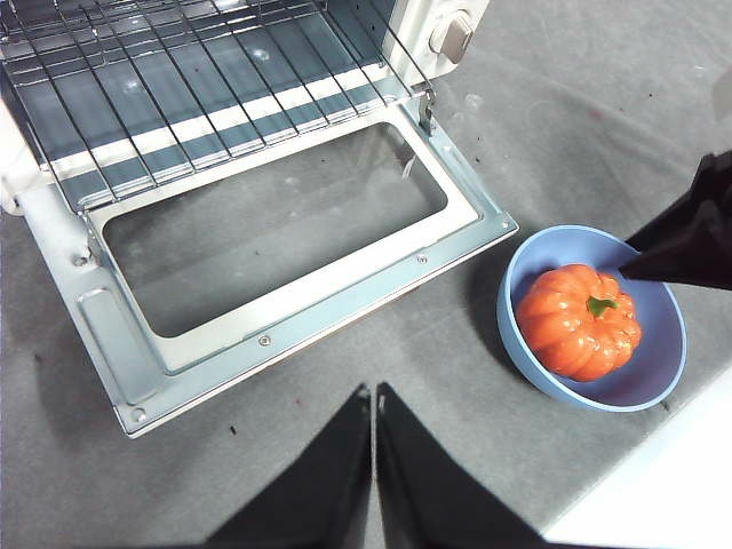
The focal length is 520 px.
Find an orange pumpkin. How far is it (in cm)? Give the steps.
Location: (575, 317)
Edges: (544, 272), (614, 370)
Span in pixels = sqrt((614 - 544)^2 + (370 - 272)^2) = 120 px
Actual span ≈ 8.0 cm
Distance from the camera = focal length * actual span / span in pixels = 520 * 8.0 / 120 = 34.7 cm
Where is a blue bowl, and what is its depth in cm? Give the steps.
Location: (642, 383)
Edges: (500, 289), (685, 350)
Span in pixels = sqrt((685 - 500)^2 + (350 - 289)^2) = 195 px
Actual span ≈ 13.5 cm
Distance from the camera = focal length * actual span / span in pixels = 520 * 13.5 / 195 = 36.0 cm
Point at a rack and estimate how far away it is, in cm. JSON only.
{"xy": [138, 94], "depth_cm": 37.6}
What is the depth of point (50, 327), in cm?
32.2
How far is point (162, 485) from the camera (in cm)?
30.1
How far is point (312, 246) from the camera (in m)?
0.39
